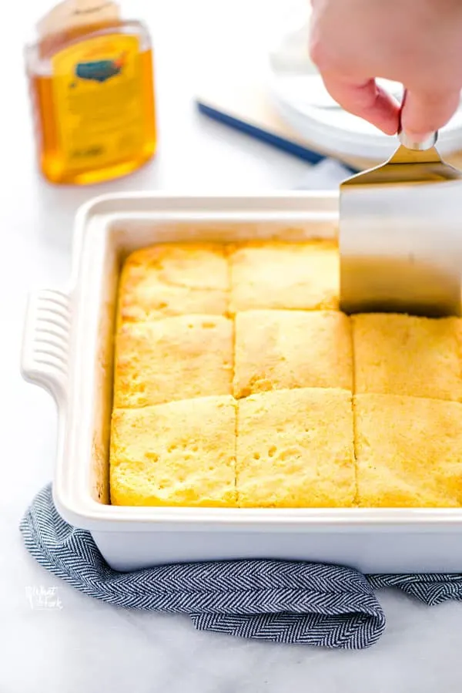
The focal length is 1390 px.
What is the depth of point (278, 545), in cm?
79.5
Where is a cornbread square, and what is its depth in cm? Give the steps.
Location: (175, 453)
Endpoints: (110, 469), (233, 441)
Size in the image = √((233 − 110)² + (469 − 441)²) = 126 px
Actual size ≈ 7.5 cm
Depth = focal length × actual size ÷ size in the image = 1390 × 7.5 ÷ 126 = 82.7 cm
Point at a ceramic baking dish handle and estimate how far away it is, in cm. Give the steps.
Location: (47, 341)
Endpoints: (47, 289), (58, 403)
Size in the image = √((58 − 47)² + (403 − 289)²) = 115 px
Actual size ≈ 6.9 cm
Depth = focal length × actual size ÷ size in the image = 1390 × 6.9 ÷ 115 = 83.4 cm
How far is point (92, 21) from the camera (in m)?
1.015
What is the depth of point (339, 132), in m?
1.071
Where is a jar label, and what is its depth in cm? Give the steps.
Location: (99, 101)
Endpoints: (95, 166), (102, 36)
Size in the image = √((102 − 95)² + (166 − 36)²) = 130 px
Actual size ≈ 9.8 cm
Depth = focal length × actual size ÷ size in the image = 1390 × 9.8 ÷ 130 = 104.8 cm
